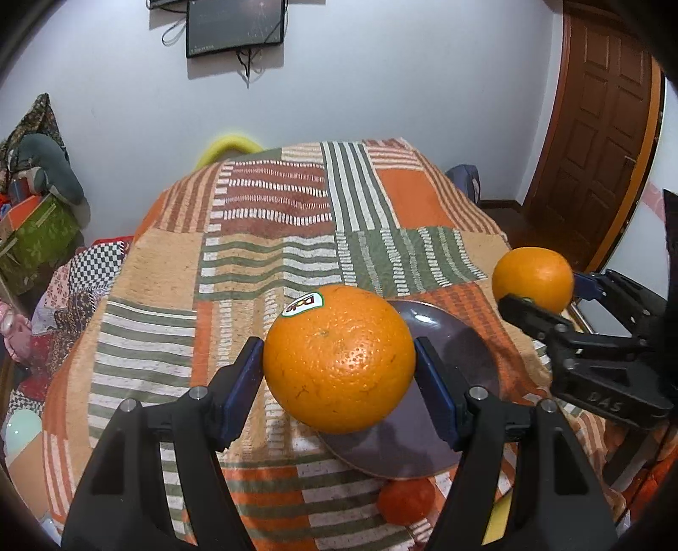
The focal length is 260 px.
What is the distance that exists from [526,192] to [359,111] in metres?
1.59

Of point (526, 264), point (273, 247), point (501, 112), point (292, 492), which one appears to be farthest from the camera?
point (501, 112)

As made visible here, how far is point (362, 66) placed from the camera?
917 mm

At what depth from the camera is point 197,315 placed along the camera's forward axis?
0.915ft

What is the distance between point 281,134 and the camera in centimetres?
106.2

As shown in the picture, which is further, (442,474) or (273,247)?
(273,247)

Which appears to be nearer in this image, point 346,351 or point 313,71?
point 346,351

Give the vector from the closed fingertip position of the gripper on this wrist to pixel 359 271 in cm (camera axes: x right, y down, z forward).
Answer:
(2.8, -3.7, 22.1)

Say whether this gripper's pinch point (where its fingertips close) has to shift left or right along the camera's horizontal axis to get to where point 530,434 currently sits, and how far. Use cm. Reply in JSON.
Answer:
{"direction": "right", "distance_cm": 5.8}

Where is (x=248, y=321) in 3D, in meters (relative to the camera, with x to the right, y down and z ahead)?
(-0.106, 0.056, 0.284)

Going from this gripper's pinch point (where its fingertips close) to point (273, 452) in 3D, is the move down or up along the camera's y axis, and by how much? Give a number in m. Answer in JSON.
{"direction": "down", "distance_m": 0.113}

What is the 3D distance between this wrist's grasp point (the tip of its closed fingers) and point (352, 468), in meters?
0.14

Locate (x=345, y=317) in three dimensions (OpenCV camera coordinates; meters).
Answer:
(0.002, 0.016, 0.096)

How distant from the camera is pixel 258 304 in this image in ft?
0.96

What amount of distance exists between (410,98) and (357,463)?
143.5 cm

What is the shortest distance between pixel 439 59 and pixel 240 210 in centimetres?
134.7

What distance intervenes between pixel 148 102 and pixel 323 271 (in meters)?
1.16

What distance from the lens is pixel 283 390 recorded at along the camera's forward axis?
0.09 metres

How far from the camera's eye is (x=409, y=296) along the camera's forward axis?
332 millimetres

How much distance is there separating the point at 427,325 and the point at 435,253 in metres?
0.15

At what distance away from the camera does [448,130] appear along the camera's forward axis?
1.26 metres

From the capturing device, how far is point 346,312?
0.10 metres

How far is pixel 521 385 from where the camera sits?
218mm

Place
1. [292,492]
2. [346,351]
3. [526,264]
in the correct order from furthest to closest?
[292,492] > [526,264] > [346,351]

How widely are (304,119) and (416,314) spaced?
110.1 centimetres

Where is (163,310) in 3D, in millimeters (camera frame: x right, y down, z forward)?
(-214, 46, 262)

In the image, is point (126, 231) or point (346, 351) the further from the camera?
point (126, 231)
